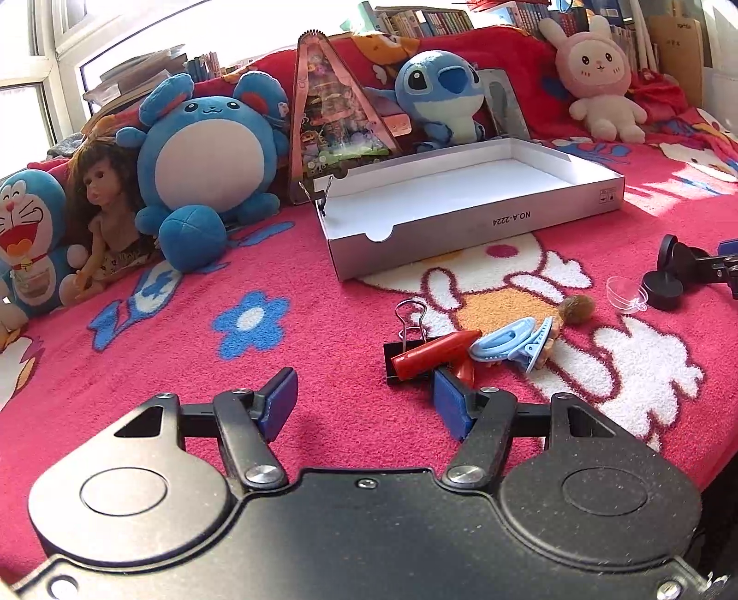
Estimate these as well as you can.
- Depth of the spot at pixel x=628, y=144 from the viewer?
- 44.5 cm.
- Which is more close to camera, the spot at pixel x=287, y=20 or the spot at pixel x=404, y=250?
- The spot at pixel x=404, y=250.
- the spot at pixel x=154, y=326 or the spot at pixel x=291, y=535 nearer to camera
- The spot at pixel x=291, y=535.
- camera distance: the spot at pixel x=139, y=501 less than the spot at pixel x=137, y=213?
- Yes.
